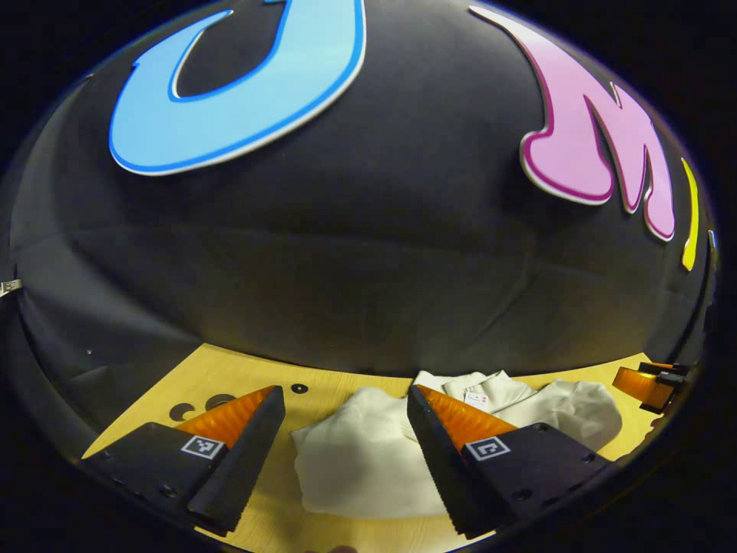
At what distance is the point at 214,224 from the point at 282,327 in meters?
0.164

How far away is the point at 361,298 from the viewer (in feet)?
0.782

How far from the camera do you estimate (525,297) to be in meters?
0.219

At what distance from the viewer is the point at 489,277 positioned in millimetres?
207

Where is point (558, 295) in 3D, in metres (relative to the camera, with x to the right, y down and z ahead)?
(0.212, 0.021, 0.212)

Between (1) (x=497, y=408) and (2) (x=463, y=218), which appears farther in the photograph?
(1) (x=497, y=408)

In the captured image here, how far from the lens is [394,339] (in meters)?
0.281

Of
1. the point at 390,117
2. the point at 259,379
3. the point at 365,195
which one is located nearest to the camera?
the point at 390,117

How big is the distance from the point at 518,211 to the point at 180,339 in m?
0.545

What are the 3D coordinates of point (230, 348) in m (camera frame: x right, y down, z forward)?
(-0.233, 0.139, 0.354)

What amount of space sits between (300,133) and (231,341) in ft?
1.145

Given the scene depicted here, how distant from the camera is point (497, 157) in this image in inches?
5.50

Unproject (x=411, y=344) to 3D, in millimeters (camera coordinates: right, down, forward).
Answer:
(53, 94, 287)

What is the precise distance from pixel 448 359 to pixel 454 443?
0.250 m

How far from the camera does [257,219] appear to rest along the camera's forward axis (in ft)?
0.615

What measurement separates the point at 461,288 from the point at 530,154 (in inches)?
5.78

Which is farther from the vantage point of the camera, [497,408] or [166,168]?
[497,408]

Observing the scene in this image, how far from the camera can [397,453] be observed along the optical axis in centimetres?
19.8

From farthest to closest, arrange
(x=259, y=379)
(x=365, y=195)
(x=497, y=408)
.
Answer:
(x=259, y=379)
(x=497, y=408)
(x=365, y=195)

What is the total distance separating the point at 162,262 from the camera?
0.749 ft

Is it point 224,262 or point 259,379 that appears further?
point 259,379

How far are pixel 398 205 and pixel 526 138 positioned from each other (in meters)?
0.117

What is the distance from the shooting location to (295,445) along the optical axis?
0.727ft
